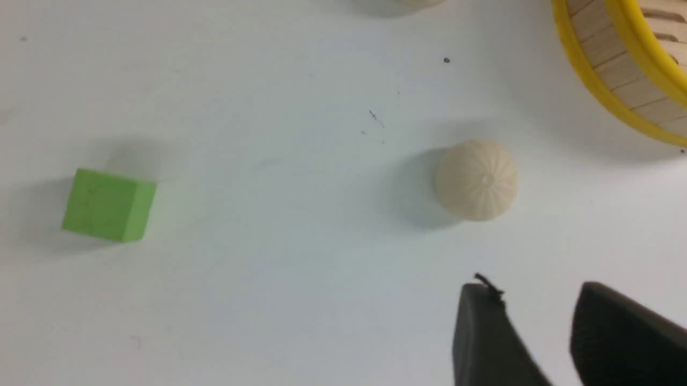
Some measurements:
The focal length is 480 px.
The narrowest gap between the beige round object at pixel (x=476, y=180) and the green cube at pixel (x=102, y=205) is 175 millimeters.
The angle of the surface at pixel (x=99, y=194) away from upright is 86 deg.
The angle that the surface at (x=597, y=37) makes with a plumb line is 3 deg.
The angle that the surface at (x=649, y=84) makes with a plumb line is 3 deg.
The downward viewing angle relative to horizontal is 84 deg.
